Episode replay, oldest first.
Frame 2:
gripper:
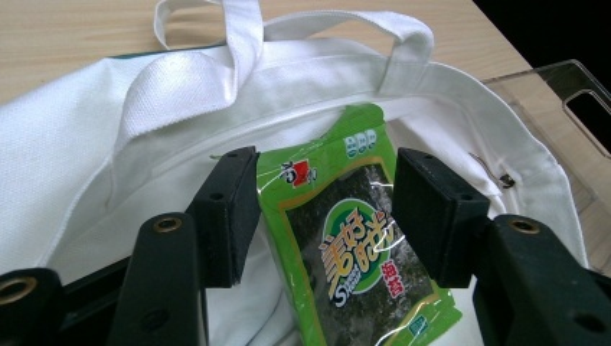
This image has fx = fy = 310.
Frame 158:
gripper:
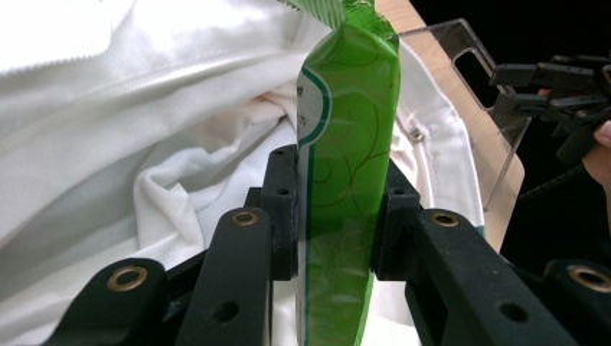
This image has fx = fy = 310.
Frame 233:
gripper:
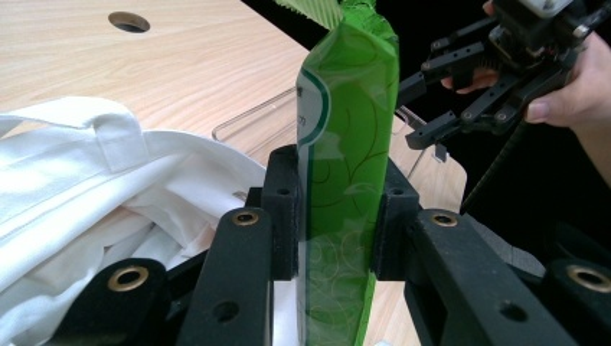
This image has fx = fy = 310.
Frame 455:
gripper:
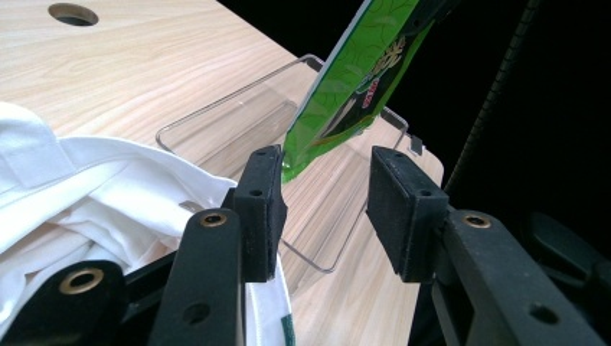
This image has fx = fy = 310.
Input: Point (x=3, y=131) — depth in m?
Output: 0.142 m
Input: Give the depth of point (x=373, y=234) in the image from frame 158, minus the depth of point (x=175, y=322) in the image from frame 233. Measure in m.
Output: 0.025 m
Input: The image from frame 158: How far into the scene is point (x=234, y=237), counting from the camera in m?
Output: 0.069 m
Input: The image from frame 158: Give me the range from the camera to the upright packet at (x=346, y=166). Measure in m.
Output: 0.079 m
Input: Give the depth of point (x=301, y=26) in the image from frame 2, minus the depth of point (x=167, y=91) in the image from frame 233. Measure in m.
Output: -0.177 m
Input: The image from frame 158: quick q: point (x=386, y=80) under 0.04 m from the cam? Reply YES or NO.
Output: NO
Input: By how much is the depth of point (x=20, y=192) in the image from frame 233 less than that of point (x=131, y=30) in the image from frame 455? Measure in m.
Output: 0.239 m
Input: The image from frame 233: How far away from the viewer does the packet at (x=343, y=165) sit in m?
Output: 0.079 m
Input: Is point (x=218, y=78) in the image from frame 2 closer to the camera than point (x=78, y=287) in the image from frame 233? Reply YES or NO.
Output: YES
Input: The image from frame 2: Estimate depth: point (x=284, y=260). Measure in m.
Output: 0.148 m
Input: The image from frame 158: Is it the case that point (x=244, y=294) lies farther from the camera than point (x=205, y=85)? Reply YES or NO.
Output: NO
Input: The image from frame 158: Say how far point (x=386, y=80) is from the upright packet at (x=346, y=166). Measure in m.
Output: 0.023 m
